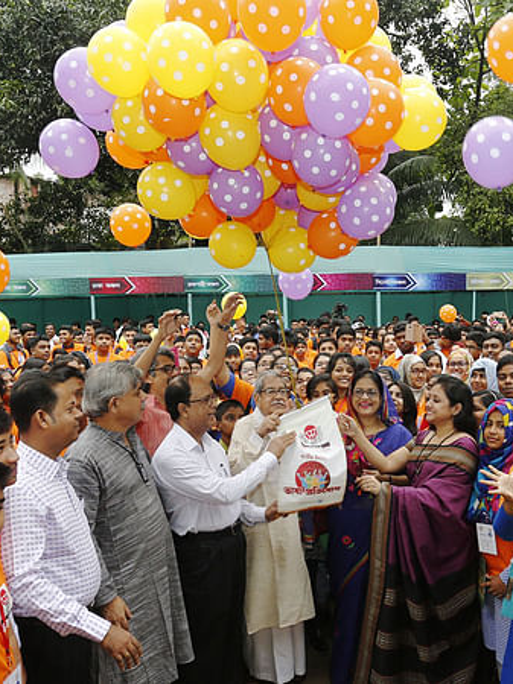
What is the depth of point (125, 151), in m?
5.04
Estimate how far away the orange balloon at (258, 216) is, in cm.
485.9
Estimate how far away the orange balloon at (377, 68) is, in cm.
420.7
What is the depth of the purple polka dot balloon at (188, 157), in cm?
441.4
